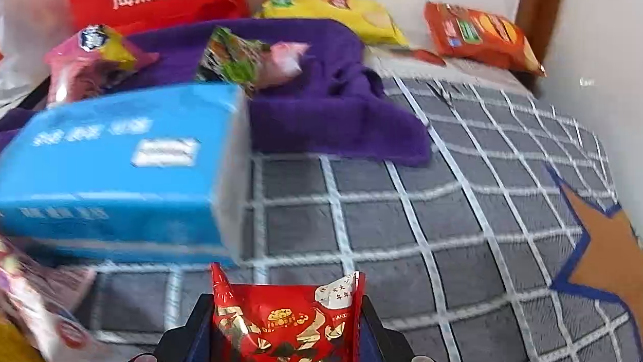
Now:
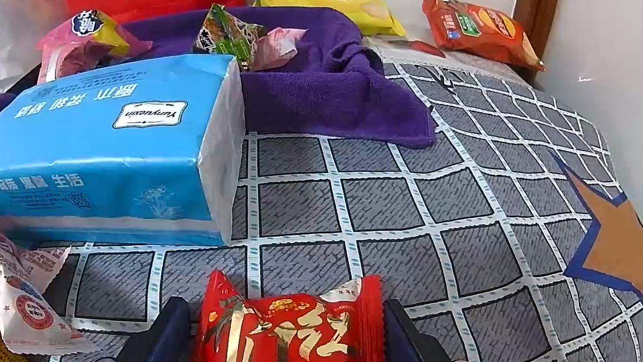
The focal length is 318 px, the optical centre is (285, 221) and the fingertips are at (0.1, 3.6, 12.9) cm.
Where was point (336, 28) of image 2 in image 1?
[338, 45]
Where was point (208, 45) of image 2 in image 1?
[214, 65]
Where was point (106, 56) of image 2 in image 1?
[114, 71]
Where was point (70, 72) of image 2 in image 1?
[80, 91]
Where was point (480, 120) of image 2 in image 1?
[476, 135]
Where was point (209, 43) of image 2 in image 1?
[215, 64]
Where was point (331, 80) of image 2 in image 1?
[332, 107]
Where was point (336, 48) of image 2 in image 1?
[338, 69]
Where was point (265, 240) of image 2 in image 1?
[271, 261]
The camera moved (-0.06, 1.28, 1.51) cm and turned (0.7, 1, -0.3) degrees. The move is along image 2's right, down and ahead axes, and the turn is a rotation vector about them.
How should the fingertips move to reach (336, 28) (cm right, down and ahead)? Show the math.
Same point in image 1: (338, 45)
Lens distortion: too large to triangulate
Depth ≈ 25.4 cm
Right of the camera ≈ 4.8 cm
Down from the camera ≈ -18.0 cm
From the fingertips = (right, down, depth) - fingertips = (4.8, -18.0, 25.4) - (0.1, 3.6, 12.9) = (4.7, -21.6, 12.5) cm
Is that point where the fingertips would close? no
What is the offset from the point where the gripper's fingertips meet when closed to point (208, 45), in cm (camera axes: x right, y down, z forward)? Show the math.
Same point in image 1: (214, 65)
Lens distortion: too large to triangulate
Depth ≈ 19.3 cm
Right of the camera ≈ -5.3 cm
Down from the camera ≈ -12.3 cm
From the fingertips = (right, down, depth) - fingertips = (-5.3, -12.3, 19.3) - (0.1, 3.6, 12.9) = (-5.4, -15.9, 6.4) cm
Is that point where the fingertips would close? no
